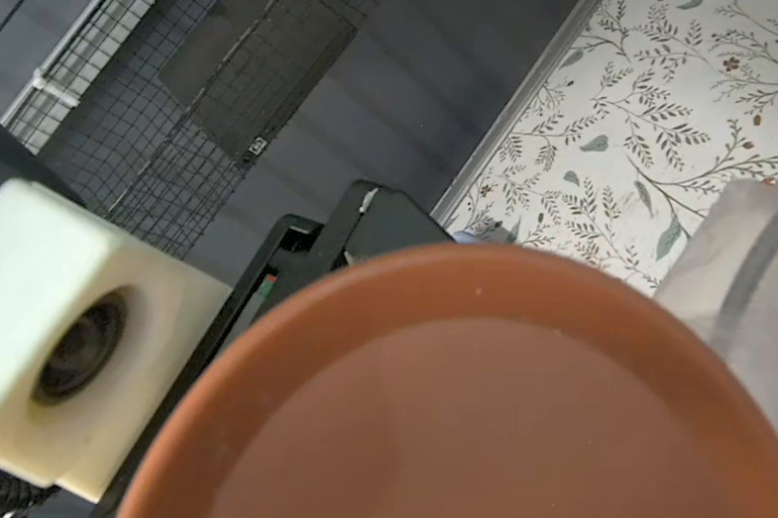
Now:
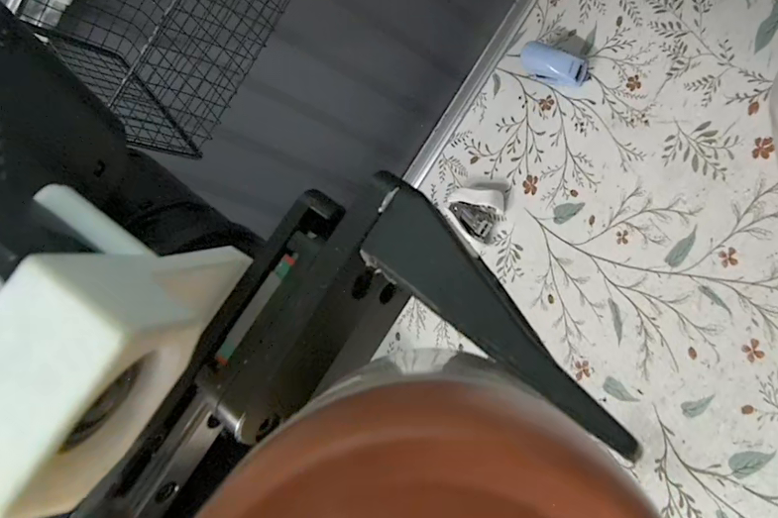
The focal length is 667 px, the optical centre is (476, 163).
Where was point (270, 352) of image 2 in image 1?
out of view
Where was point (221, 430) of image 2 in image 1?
out of view
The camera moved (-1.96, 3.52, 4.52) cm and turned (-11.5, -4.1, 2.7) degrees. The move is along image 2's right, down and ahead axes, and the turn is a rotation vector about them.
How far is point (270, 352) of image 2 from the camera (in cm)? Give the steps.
Match in image 1: out of view, so can't triangulate
Depth ≈ 16.6 cm
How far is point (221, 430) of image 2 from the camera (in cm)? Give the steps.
Match in image 1: out of view, so can't triangulate
Depth ≈ 16.9 cm
